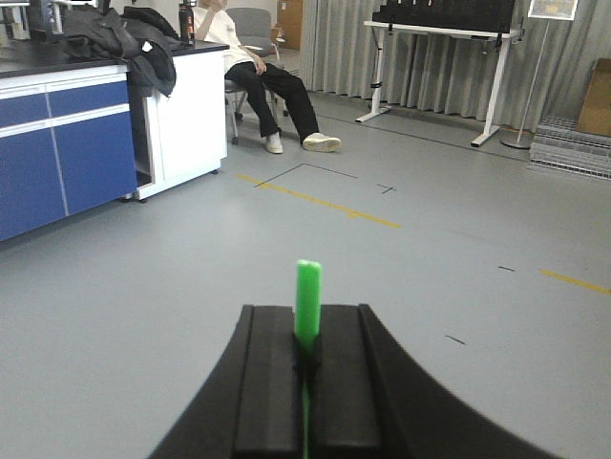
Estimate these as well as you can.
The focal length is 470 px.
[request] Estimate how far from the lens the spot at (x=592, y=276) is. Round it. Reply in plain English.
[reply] Around 2.1m.
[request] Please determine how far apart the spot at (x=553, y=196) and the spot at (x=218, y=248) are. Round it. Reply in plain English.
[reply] Just about 2.1m.
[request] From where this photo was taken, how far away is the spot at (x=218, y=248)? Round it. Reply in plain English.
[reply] Estimated at 2.2m.
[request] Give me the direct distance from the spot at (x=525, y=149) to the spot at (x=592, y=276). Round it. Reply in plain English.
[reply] Approximately 1.8m.
